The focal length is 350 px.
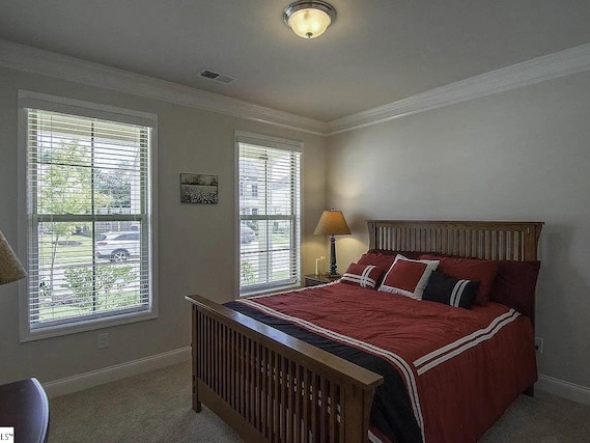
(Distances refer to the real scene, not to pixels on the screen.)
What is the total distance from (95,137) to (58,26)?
34.1 inches

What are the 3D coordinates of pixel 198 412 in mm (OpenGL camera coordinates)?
(-680, -1347, -2496)

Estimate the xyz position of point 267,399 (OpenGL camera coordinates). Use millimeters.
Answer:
(-148, -948, -1876)

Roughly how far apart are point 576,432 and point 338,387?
6.15 feet

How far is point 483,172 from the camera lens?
3139 mm

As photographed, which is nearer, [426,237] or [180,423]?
[180,423]

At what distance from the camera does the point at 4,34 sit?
7.77 feet

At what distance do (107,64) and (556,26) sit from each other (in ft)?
10.6

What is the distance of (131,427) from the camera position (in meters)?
2.31

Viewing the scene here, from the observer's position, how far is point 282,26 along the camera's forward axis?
88.7 inches

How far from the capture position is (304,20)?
2054 millimetres

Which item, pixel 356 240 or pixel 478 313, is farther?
pixel 356 240

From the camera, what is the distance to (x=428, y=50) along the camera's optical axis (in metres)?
2.56

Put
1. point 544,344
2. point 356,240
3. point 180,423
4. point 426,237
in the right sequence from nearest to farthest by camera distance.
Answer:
point 180,423 → point 544,344 → point 426,237 → point 356,240

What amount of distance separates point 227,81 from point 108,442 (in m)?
2.84

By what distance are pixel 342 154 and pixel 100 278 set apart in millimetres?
2973

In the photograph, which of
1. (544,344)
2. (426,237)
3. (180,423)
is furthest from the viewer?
(426,237)

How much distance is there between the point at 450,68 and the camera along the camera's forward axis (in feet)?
9.47

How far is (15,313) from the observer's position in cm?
257

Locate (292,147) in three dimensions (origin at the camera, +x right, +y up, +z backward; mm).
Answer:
(-24, 891, -4262)

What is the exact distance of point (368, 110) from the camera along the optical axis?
13.1ft

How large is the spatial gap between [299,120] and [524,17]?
2.52 m

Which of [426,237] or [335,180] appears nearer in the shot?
[426,237]
